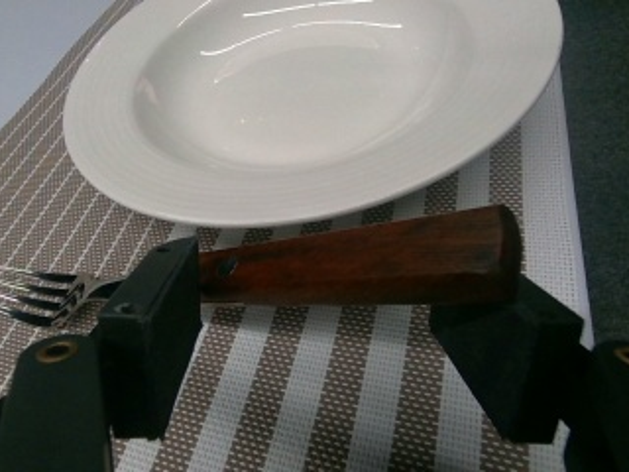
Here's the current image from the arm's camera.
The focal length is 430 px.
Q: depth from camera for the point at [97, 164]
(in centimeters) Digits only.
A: 16.0
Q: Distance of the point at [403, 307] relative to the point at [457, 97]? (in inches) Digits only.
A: 3.1
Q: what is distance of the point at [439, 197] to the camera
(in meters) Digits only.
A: 0.173
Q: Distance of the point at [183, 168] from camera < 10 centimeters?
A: no
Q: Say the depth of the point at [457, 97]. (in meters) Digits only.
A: 0.162
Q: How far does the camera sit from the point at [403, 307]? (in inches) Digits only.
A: 5.8
